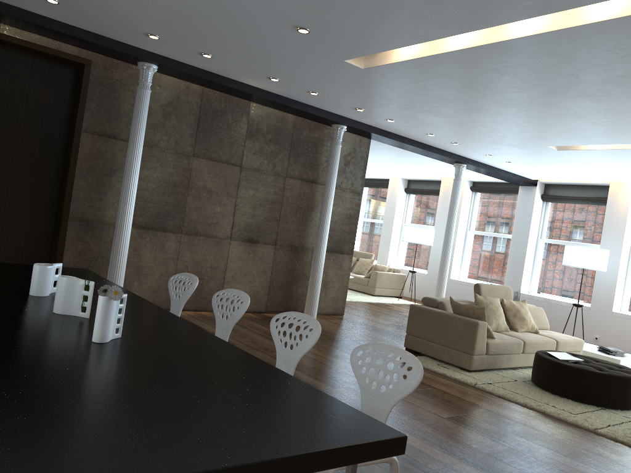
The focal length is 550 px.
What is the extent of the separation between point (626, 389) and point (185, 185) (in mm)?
5411

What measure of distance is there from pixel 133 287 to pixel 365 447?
5.67 meters

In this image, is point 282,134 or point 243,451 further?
point 282,134

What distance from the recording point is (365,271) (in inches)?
526

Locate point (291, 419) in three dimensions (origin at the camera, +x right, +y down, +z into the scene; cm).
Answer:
(-7, 55, 164)

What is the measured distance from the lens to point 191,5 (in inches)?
179

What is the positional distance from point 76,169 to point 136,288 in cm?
159

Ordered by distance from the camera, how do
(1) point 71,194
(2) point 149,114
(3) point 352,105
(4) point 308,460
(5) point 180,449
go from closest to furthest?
1. (5) point 180,449
2. (4) point 308,460
3. (1) point 71,194
4. (2) point 149,114
5. (3) point 352,105

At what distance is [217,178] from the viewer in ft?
23.7

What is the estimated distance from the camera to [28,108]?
6000mm

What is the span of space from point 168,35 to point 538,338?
5.61 meters

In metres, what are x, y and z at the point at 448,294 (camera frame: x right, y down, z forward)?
(3.09, 1.35, 12.65)

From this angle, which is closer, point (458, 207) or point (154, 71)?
point (154, 71)

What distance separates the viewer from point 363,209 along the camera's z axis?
1574 cm

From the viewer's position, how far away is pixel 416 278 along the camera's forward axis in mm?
13462

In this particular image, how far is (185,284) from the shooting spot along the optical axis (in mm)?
4041

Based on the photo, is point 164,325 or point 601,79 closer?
point 164,325

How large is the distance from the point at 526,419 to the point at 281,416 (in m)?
3.64

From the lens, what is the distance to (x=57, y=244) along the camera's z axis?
20.2ft

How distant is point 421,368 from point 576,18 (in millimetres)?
2934

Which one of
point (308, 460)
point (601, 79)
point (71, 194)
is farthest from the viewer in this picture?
point (71, 194)

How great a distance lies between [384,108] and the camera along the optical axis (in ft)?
23.2

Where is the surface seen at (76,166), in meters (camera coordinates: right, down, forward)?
(-2.69, -0.79, 6.15)
